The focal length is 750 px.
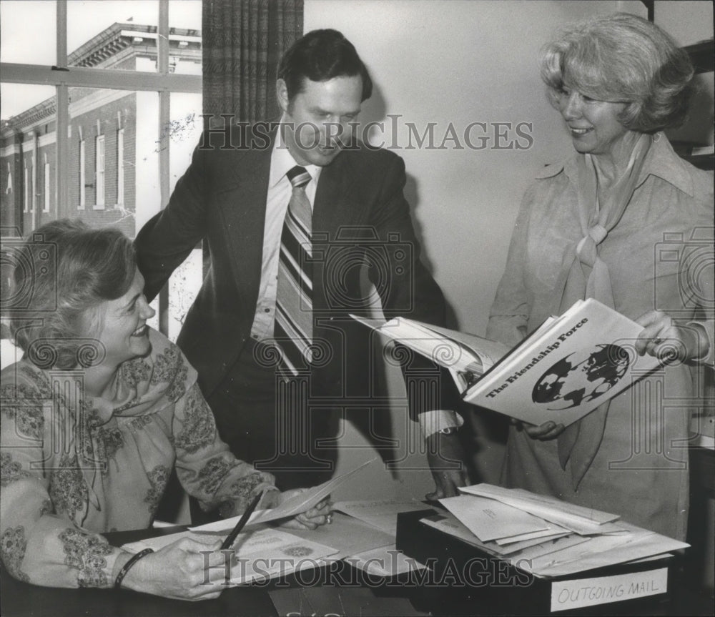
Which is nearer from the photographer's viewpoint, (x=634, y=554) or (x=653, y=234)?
(x=634, y=554)

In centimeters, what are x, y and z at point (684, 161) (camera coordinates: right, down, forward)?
(76, -34, 175)

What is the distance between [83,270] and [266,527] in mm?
619

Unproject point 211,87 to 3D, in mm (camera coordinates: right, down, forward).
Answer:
(-321, -485, 1644)

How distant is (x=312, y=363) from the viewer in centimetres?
177

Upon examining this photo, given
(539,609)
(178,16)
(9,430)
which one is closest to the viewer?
(539,609)

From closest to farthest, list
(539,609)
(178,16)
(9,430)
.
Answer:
(539,609), (9,430), (178,16)

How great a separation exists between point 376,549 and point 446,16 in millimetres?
1225

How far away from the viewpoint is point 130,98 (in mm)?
1609

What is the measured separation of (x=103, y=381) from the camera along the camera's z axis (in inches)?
60.5

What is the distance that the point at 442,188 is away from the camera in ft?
5.96

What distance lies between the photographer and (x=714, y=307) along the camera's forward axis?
171 cm

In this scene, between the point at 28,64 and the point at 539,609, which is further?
the point at 28,64

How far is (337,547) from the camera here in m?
1.31

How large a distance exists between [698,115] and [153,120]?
1.31 meters

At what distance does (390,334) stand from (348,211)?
0.38m

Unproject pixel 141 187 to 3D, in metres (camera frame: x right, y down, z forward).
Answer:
(-0.47, -0.27, 1.65)

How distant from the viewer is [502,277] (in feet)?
6.23

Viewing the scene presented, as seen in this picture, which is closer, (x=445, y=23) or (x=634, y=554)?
(x=634, y=554)

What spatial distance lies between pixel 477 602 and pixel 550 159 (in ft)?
3.87

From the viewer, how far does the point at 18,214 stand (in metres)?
1.55

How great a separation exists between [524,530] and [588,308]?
40 centimetres

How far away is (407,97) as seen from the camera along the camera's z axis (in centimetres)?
177
